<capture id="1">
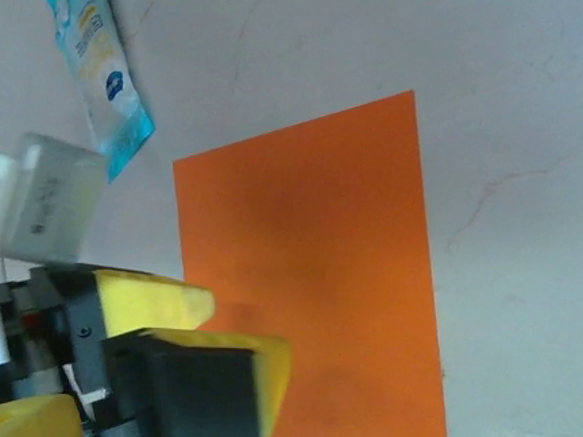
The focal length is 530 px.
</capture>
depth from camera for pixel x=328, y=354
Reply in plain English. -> Maybe 25.5 centimeters.
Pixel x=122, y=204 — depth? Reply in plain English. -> 42.4 centimeters from the camera.
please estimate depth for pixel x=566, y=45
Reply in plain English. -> Pixel x=566, y=45 sits about 16.0 centimeters away.
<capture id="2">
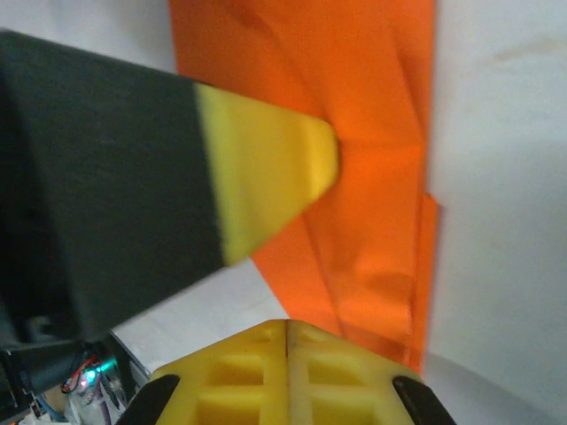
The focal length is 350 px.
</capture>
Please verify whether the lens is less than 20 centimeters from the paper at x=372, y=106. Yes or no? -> Yes.
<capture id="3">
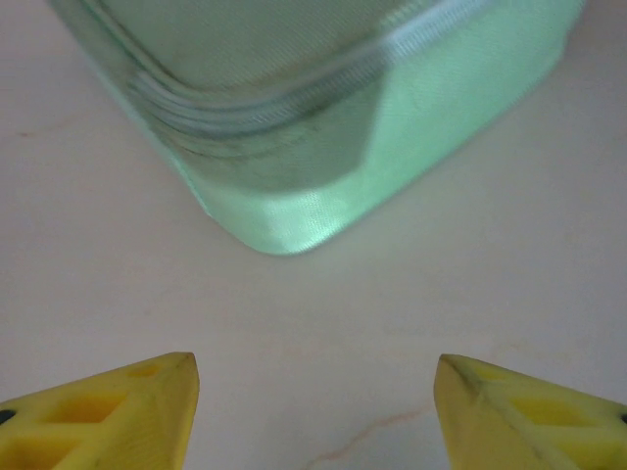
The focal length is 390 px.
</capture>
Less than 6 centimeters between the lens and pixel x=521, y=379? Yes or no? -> No.
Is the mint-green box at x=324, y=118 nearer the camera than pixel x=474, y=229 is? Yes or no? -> Yes.
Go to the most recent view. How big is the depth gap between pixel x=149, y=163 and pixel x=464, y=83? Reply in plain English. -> Pixel x=149, y=163 is 6.9 centimeters farther back.
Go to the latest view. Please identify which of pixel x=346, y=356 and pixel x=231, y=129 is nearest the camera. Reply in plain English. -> It's pixel x=231, y=129.
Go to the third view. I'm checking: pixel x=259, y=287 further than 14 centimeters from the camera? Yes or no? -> Yes.
